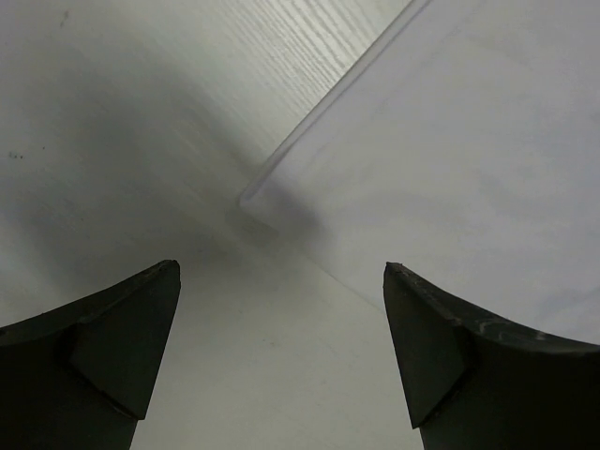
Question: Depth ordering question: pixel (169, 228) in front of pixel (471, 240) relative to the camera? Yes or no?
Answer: yes

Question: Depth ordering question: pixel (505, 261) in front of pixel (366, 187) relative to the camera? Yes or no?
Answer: no

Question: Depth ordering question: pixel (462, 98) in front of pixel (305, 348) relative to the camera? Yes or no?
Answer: yes

